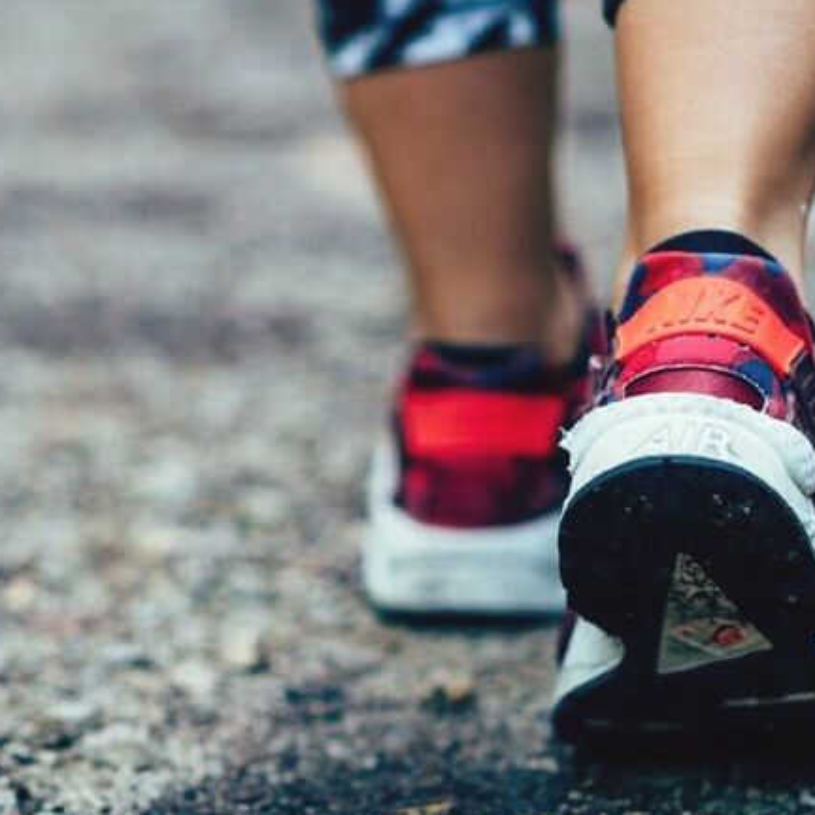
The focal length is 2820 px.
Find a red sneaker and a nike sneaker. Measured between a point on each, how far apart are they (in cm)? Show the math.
Red sneaker: at (472, 482), depth ≈ 107.1 cm
Nike sneaker: at (704, 517), depth ≈ 81.4 cm
Gap in the image plane ≈ 5.2 cm
Depth gap = 107.1 − 81.4 = 25.7 cm
Distance = √(gap in the image plane² + depth gap²) = √(5.2² + 25.7²) = 26.2 cm
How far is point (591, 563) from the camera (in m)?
0.84
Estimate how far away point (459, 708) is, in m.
1.02
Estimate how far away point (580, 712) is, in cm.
91.6
